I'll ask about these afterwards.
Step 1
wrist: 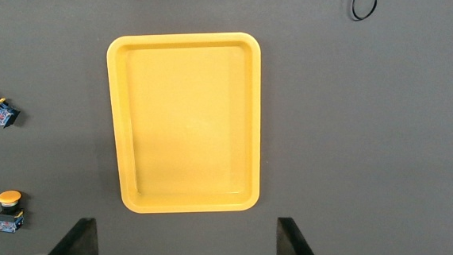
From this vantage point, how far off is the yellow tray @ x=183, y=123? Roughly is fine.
58 centimeters.

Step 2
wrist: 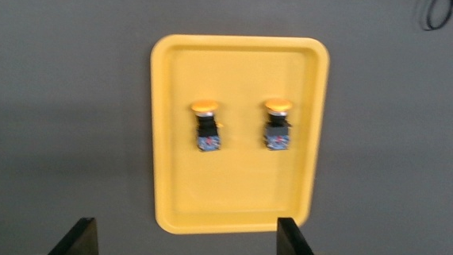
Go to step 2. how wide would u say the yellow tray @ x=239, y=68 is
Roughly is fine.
27 centimeters.

